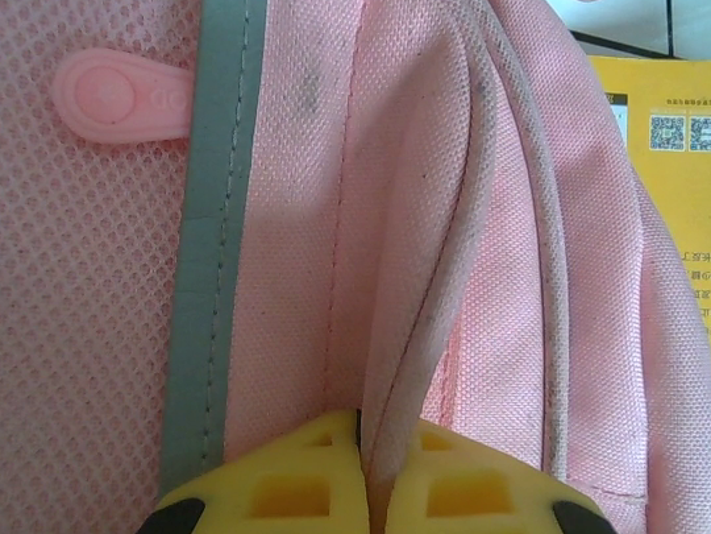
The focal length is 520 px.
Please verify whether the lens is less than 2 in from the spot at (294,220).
no
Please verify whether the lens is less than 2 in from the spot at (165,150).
no
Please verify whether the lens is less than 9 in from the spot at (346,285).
yes
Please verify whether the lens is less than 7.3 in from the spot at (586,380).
yes
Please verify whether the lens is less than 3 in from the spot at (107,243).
no
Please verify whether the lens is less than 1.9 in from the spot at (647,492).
no
